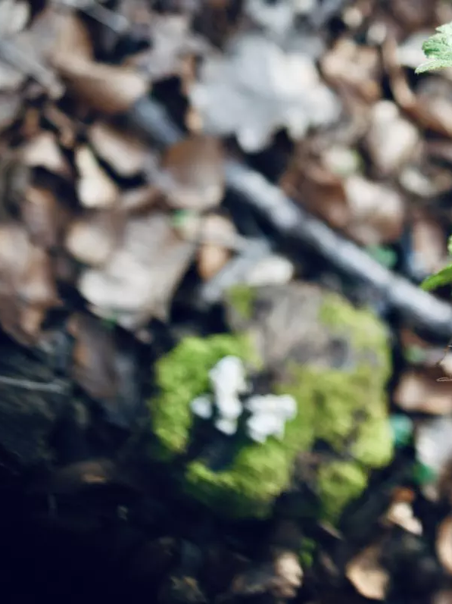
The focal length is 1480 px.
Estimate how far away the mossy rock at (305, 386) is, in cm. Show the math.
Endpoints: (149, 403), (388, 403)
Actual span ≈ 12.0 cm
Apparent span = 388 − 149 = 239 px
Distance from the camera = focal length × actual span / apparent span = 1480 × 12.0 / 239 = 74.3 cm
